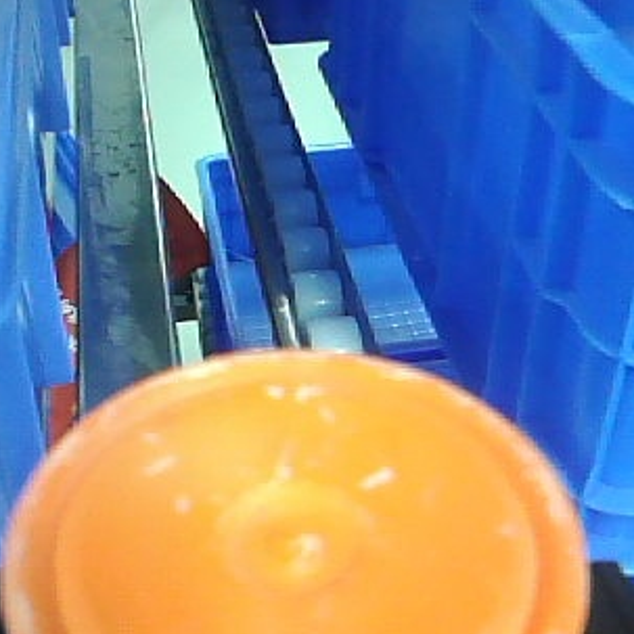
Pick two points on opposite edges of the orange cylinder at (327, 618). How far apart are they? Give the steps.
Physical size ≈ 4.6 cm
Endpoints: (5, 618), (582, 618)
Size in the image = 582 - 5 = 577 px
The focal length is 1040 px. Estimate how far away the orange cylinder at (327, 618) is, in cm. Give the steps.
Distance from the camera = focal length × physical size / size in the image = 1040 × 4.6 / 577 = 8.3 cm
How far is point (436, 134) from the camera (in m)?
0.43
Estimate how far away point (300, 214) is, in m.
0.52
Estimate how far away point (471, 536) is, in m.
0.09
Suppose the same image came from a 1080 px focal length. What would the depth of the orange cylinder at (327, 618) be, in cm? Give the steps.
Distance from the camera = focal length × physical size / size in the image = 1080 × 4.6 / 577 = 8.6 cm
